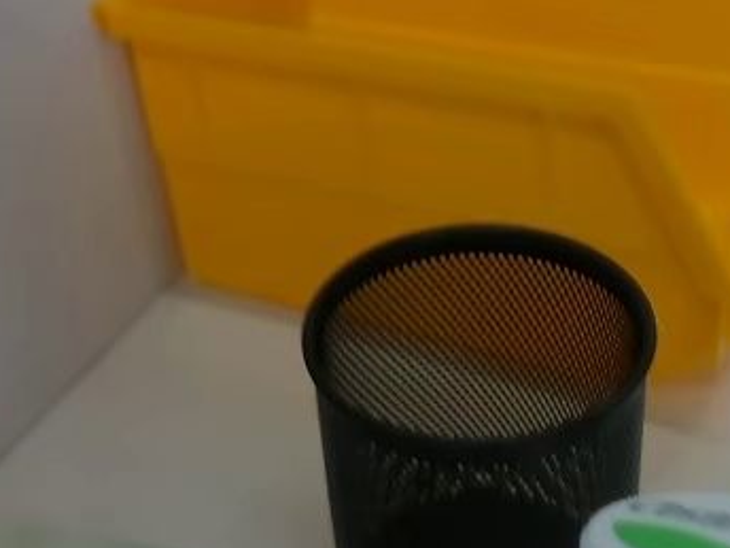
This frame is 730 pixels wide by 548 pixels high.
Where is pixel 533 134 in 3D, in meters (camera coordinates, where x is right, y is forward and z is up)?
(0.049, 0.379, 0.041)

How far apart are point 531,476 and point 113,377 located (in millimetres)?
220

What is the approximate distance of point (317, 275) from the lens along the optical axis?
463 mm

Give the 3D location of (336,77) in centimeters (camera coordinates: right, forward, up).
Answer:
(-0.9, 40.0, 6.1)

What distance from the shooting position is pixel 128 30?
0.42 m

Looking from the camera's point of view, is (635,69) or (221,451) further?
(635,69)

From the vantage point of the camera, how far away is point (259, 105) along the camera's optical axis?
0.42m

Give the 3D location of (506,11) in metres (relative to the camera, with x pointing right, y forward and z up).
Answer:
(0.055, 0.504, 0.102)

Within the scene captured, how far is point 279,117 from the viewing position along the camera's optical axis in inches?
16.61

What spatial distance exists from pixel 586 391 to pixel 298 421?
0.407 ft

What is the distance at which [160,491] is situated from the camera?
1.349 ft

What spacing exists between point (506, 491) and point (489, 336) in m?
0.07

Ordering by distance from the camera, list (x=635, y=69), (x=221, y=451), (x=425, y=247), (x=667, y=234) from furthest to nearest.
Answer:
(x=635, y=69), (x=221, y=451), (x=667, y=234), (x=425, y=247)

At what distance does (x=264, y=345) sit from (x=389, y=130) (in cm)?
10.5

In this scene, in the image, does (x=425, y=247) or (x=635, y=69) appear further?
(x=635, y=69)

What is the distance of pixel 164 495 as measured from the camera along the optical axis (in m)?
0.41

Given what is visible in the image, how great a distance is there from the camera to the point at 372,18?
20.94 inches

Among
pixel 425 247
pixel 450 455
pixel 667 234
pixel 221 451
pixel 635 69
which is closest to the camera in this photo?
pixel 450 455

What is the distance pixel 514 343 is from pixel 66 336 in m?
0.17

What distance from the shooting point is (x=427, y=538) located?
0.29 m

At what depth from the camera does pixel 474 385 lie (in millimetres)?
356

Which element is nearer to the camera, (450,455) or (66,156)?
(450,455)
